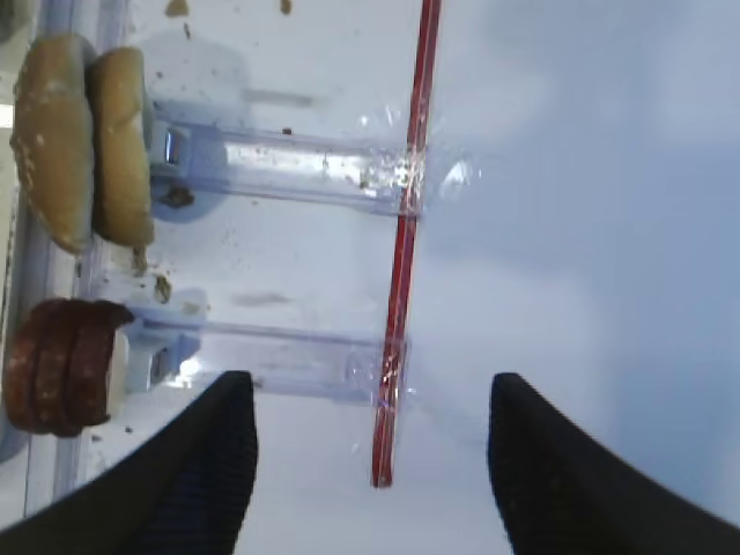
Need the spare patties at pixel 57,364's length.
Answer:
6.0 cm
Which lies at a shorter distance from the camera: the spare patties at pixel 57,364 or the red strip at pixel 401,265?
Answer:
the spare patties
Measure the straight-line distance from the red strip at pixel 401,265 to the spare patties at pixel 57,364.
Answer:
17.0 cm
